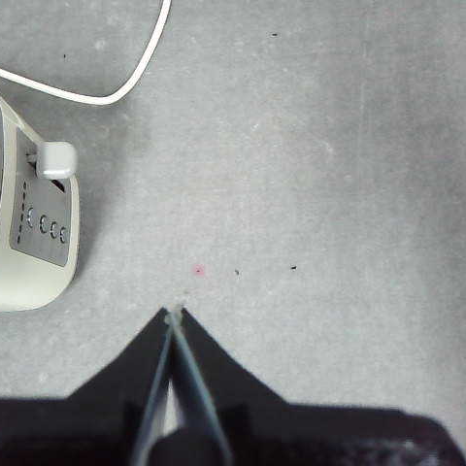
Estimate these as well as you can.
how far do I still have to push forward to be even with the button The axial distance from the jaws to the button is 18.7 cm.
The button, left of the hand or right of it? The button is positioned to the gripper's left.
